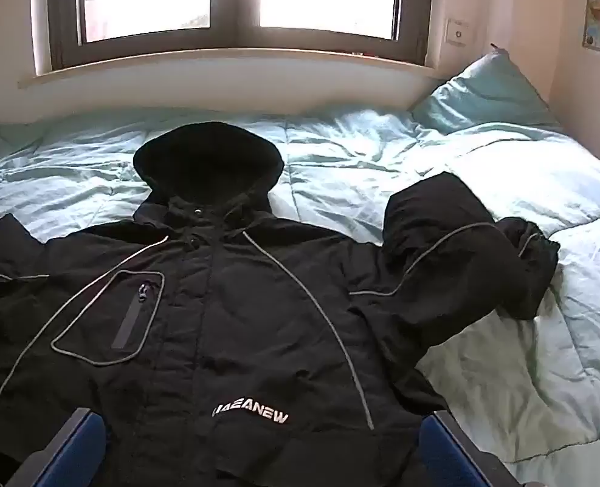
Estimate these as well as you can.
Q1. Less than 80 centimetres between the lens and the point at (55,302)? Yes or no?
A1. yes

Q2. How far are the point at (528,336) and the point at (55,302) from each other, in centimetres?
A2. Roughly 61.1 centimetres in a straight line.

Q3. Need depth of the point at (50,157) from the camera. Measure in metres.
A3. Its depth is about 0.781 metres.

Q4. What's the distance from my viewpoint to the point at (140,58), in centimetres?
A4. The point at (140,58) sits about 90.0 centimetres away.

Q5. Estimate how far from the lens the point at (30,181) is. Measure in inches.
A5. Close to 27.1 inches.

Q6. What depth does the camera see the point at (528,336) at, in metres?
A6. About 0.417 metres.

